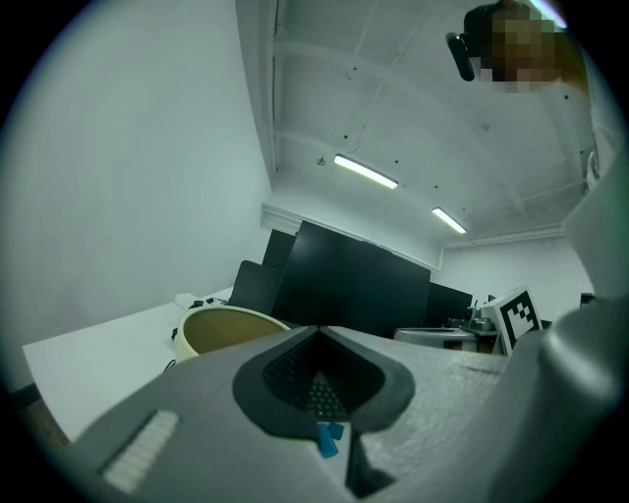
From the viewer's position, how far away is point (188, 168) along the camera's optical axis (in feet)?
2.737

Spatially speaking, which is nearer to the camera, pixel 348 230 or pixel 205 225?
pixel 205 225

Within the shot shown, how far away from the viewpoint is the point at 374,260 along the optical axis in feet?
1.523

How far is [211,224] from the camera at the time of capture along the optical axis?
1425 millimetres

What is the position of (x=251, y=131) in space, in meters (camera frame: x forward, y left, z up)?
(1.434, 0.783, 1.490)

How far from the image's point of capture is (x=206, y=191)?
116.4 centimetres

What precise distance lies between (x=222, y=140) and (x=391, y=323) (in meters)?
1.828

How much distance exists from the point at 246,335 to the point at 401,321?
473 millimetres

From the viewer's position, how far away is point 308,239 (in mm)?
445

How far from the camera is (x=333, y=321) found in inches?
15.89

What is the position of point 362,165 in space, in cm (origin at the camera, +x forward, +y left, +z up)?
(209.1, -74.4, 137.6)

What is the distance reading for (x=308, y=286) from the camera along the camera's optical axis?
414 mm

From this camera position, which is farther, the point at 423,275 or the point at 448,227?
the point at 448,227

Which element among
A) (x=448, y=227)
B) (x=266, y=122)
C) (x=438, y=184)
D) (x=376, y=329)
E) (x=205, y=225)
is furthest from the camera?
(x=448, y=227)

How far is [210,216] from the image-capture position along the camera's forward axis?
1361mm

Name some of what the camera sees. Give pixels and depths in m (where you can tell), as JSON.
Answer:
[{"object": "container", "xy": [232, 329], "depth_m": 0.236}, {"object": "blue block", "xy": [328, 437]}]

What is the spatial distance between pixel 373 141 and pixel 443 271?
3.796m

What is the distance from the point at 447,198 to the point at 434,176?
2.339 feet
